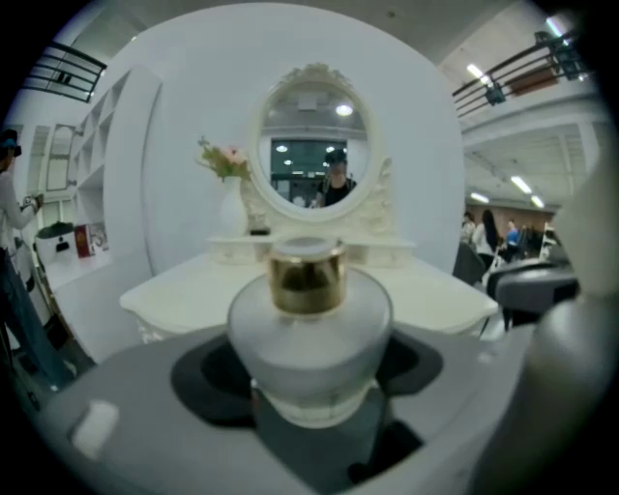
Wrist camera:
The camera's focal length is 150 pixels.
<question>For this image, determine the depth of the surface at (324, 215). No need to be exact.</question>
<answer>0.54 m</answer>
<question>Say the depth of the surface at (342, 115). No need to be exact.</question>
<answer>0.48 m</answer>
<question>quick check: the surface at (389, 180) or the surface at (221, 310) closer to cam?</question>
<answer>the surface at (221, 310)</answer>
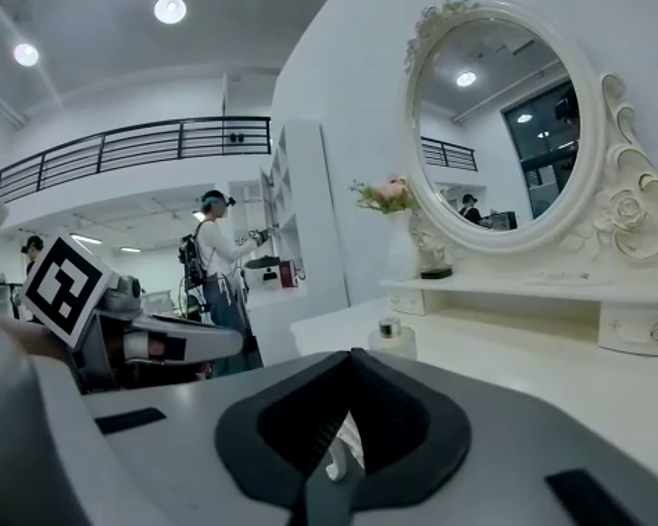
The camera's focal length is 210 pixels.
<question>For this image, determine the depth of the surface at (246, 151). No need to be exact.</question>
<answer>3.29 m</answer>
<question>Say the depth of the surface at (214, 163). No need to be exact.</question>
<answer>3.01 m</answer>
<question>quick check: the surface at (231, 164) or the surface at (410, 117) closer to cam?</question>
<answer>the surface at (410, 117)</answer>
